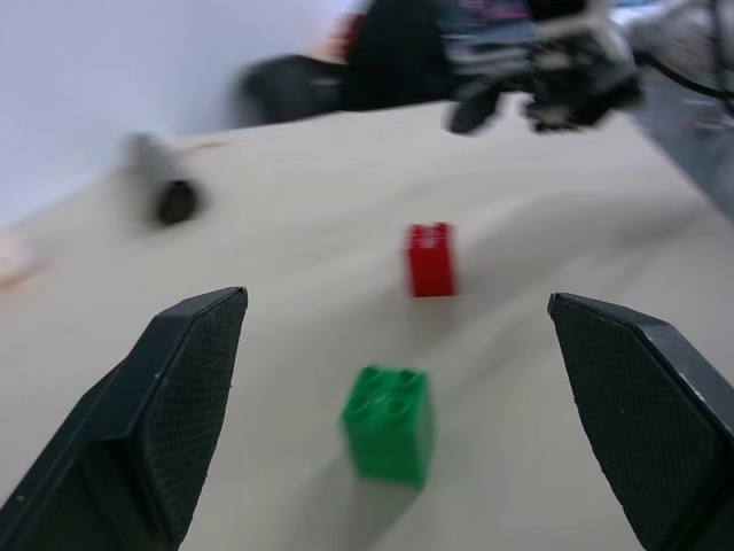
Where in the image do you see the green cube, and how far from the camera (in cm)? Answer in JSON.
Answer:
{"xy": [391, 423], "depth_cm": 18.3}

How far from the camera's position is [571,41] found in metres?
0.30

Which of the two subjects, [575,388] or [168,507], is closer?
[168,507]

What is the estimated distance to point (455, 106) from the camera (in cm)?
33.4

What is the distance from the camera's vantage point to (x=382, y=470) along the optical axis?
0.646 feet

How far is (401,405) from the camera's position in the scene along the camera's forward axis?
0.624 feet

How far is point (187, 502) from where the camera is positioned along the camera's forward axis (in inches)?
2.74

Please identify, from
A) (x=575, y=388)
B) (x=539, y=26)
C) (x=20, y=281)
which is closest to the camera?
(x=575, y=388)

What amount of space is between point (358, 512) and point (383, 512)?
0.42 inches

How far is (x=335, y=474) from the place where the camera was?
205mm

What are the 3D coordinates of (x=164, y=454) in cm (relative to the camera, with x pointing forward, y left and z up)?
(6.3, 2.8, -2.5)

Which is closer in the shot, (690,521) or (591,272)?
(690,521)

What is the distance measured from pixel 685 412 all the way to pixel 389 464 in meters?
0.15

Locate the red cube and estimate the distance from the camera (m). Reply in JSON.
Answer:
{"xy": [429, 261], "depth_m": 0.306}

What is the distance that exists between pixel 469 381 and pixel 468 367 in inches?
0.44

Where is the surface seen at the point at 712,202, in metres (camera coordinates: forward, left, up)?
(0.359, -0.279, 0.060)

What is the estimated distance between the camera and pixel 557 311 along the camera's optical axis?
0.10 m

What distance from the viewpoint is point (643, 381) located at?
70 millimetres

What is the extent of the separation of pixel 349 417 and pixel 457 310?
13.2 cm
